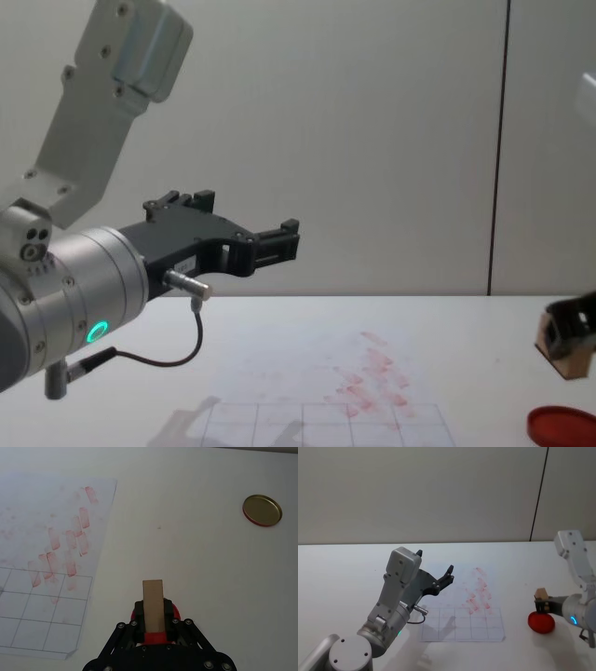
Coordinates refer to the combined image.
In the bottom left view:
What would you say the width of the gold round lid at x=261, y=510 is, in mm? 67 mm
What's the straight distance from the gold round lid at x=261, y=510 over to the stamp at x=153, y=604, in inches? 10.8 in
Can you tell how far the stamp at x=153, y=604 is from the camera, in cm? 16.3 cm
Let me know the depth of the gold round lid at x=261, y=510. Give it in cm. 31.5 cm
